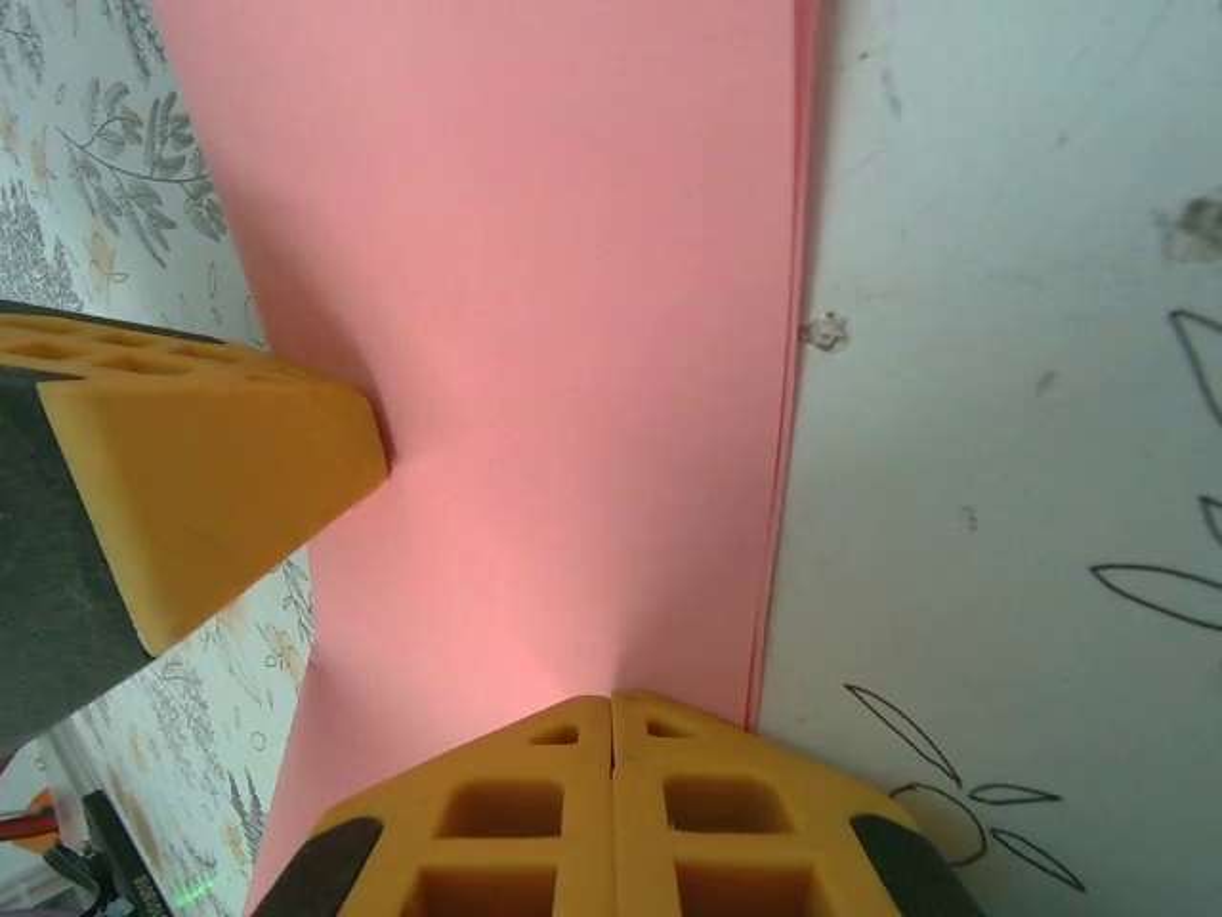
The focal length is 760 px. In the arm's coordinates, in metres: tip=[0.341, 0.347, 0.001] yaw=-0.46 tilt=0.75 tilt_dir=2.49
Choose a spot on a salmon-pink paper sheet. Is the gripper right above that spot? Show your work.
Salmon-pink paper sheet: at (516, 214)
Where the gripper would land: (617, 731)
Offset right in the picture ~ -0.007 m
Offset up in the picture ~ 0.061 m
Picture right, in the arm's axes = (cos(yaw), sin(yaw)) = (cos(-0.46), sin(-0.46)) = (0.896, -0.444)
Picture up, in the arm's axes = (-sin(yaw), cos(yaw)) = (0.444, 0.896)
Move = offset right * picture right + offset up * picture up = -0.007 * (0.896, -0.444) + 0.061 * (0.444, 0.896) = (0.021, 0.058) m
Target = tip + move = (0.341, 0.347) + (0.021, 0.058) = (0.362, 0.405) m
Length of the move = sqrt(0.021**2 + 0.058**2) = 0.062 m
Lined up (within 0.02 m)? 0.062 >= 0.02, so no
